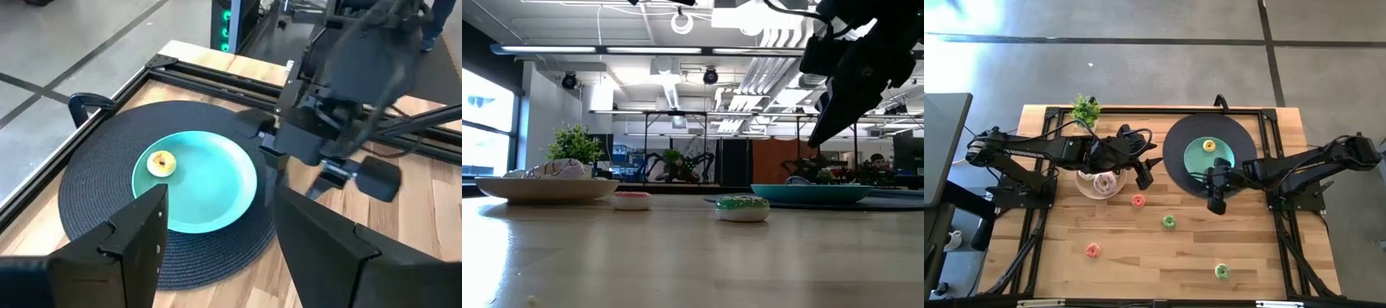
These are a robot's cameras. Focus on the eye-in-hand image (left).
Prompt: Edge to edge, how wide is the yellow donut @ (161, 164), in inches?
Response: approx. 2.0 inches

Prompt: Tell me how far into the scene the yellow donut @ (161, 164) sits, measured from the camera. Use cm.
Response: approx. 50.7 centimetres

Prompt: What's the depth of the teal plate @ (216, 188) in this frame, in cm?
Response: approx. 48.9 centimetres

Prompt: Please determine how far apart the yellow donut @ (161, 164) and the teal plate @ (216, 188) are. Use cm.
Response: approx. 10.4 centimetres

